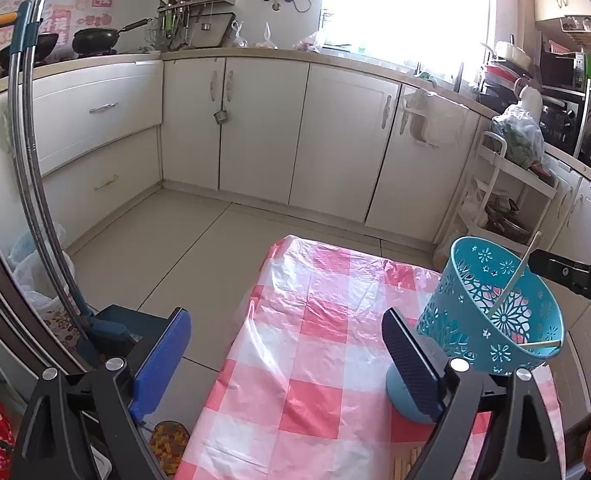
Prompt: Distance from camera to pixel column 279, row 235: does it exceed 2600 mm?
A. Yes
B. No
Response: B

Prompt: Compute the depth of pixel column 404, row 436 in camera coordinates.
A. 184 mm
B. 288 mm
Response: A

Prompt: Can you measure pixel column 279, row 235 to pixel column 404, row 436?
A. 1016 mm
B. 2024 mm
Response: A

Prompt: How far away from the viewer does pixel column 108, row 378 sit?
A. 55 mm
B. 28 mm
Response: A

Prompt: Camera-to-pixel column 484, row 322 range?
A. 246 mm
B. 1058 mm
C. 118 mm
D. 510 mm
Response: C

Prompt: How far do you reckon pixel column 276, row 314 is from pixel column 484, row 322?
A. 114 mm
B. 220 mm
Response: B

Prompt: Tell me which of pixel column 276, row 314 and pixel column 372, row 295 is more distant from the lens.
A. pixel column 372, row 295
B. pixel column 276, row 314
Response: A

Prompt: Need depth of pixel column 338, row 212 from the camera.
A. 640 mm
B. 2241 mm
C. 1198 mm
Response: C

